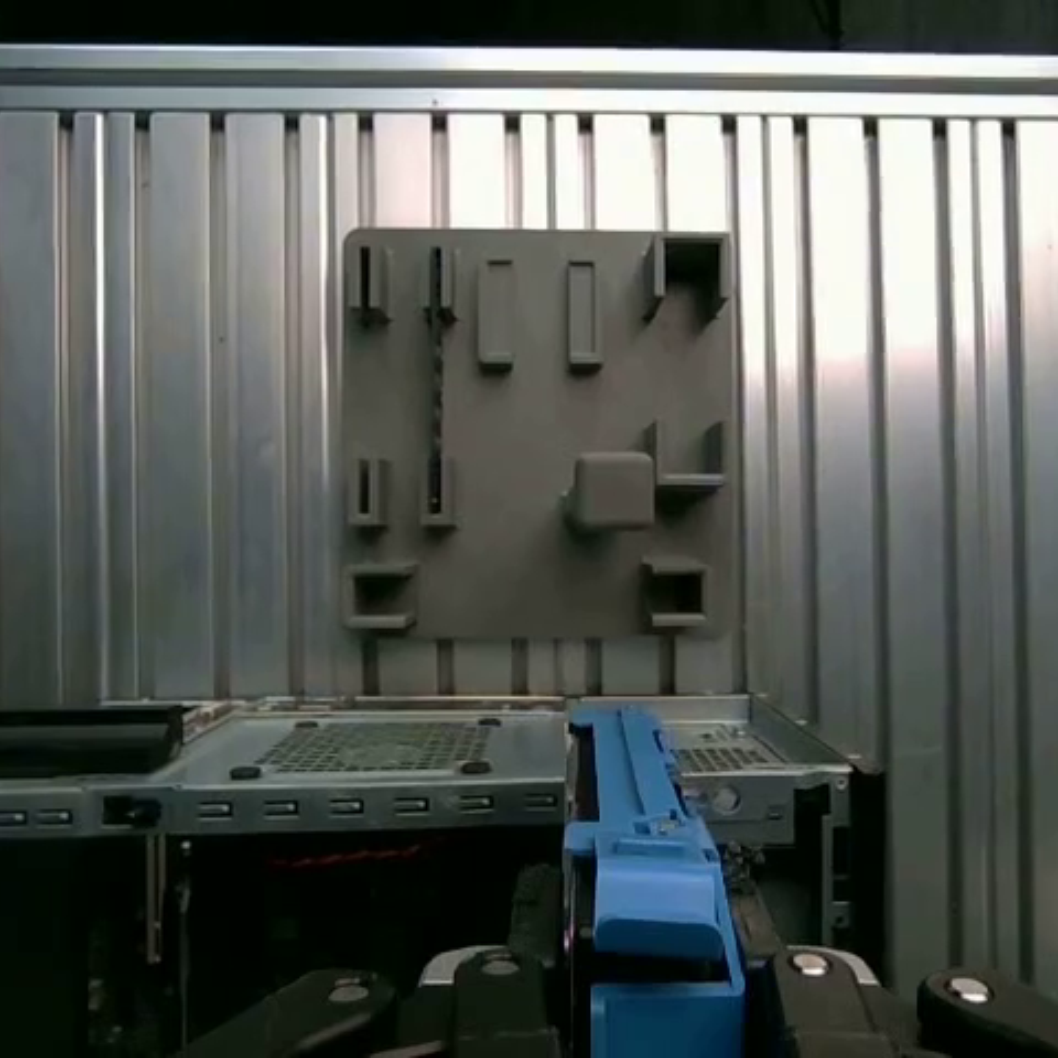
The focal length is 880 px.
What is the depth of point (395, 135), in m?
0.466
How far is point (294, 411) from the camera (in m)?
0.462
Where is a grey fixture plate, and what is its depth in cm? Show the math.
Position in the image: (569, 375)
Edges: (541, 232), (541, 635)
Size in the image = 635 − 232 = 403 px
Actual size ≈ 21.2 cm
Distance from the camera = focal length × actual size / size in the image = 880 × 21.2 / 403 = 46.3 cm
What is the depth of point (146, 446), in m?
0.458
